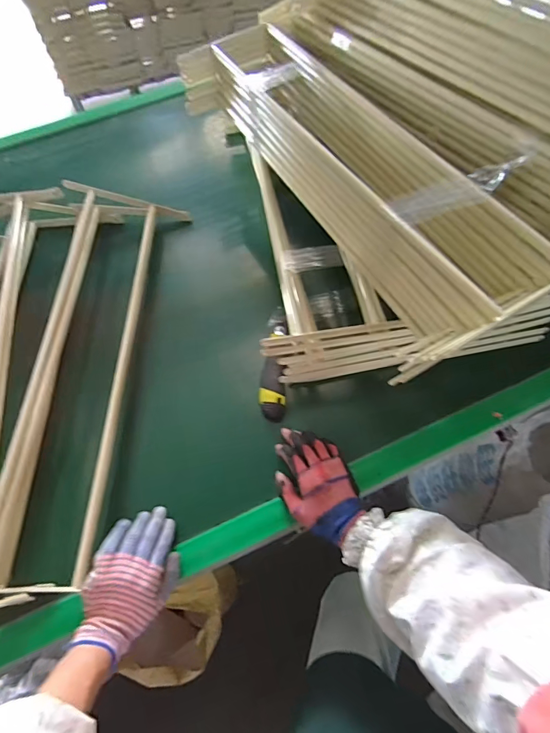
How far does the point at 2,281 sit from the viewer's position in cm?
66.5

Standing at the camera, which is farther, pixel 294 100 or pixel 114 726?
pixel 114 726

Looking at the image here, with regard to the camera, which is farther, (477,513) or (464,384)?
(477,513)

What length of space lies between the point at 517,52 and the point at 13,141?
1088 mm

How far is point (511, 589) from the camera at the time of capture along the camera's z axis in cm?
36.9

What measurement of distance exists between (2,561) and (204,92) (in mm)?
887

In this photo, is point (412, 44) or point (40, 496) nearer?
point (40, 496)

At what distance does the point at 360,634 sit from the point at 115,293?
2.510ft

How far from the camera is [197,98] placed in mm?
822

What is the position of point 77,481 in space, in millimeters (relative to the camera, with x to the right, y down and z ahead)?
(-305, 179, 623)

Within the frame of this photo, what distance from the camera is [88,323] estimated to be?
776 millimetres

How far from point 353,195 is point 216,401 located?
438mm

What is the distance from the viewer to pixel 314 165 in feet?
2.04

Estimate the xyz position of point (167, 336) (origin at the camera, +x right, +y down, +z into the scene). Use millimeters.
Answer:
(-204, -57, 767)

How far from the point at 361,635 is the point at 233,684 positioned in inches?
30.72

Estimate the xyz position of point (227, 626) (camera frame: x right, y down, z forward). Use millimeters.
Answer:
(-147, 816, 1262)

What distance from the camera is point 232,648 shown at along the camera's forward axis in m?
1.21

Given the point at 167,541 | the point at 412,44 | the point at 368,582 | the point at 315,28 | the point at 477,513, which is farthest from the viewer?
the point at 477,513

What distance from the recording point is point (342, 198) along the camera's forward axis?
1.921ft

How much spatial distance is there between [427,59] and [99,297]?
739mm

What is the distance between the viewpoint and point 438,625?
384 mm

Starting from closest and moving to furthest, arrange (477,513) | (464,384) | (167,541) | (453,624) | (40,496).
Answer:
(453,624) < (167,541) < (40,496) < (464,384) < (477,513)

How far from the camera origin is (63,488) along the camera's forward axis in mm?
615
